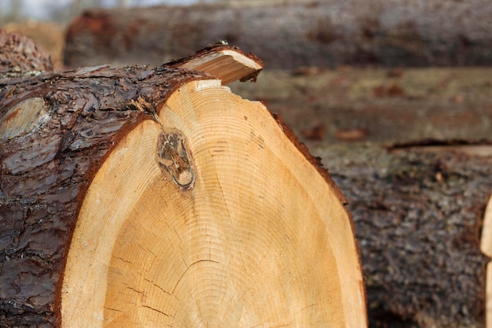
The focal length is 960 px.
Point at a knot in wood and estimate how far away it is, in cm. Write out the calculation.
Location: (176, 159)
Edges: (163, 132), (188, 189)
Size in the image = sqrt((188 - 163)**2 + (189 - 132)**2) = 62 px
Physical size ~ 7.5 cm
Distance from the camera = focal length * physical size / size in the image = 960 * 7.5 / 62 = 116.1 cm
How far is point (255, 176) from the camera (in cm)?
126.0
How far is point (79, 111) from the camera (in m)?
1.18
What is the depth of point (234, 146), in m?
1.24
